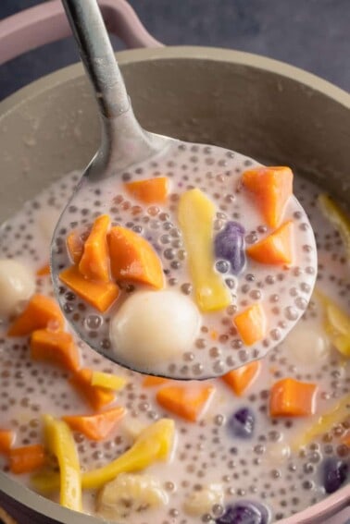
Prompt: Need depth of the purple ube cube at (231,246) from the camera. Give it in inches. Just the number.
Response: 19.2

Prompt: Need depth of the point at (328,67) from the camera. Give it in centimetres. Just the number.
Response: 67.0

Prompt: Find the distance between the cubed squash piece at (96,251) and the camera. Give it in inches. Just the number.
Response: 18.9

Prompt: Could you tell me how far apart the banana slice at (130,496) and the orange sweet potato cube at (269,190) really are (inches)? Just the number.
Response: 4.7

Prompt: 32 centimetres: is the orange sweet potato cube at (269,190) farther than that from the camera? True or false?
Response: true

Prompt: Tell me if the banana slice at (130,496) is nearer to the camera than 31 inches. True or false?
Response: true

